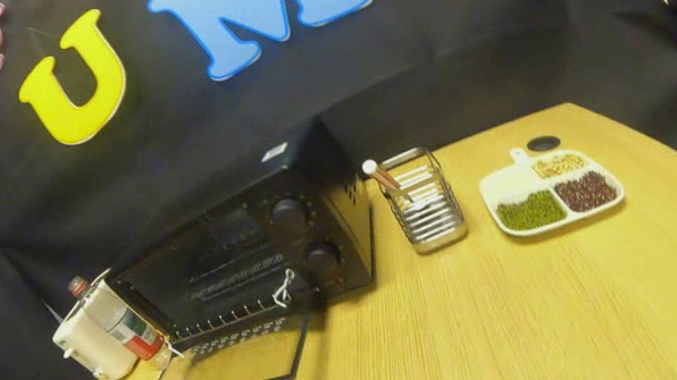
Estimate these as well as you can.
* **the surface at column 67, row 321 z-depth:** 544 millimeters
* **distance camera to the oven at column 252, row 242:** 534 millimeters
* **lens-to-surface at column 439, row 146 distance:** 651 millimeters
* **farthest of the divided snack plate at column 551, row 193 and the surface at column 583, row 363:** The divided snack plate at column 551, row 193
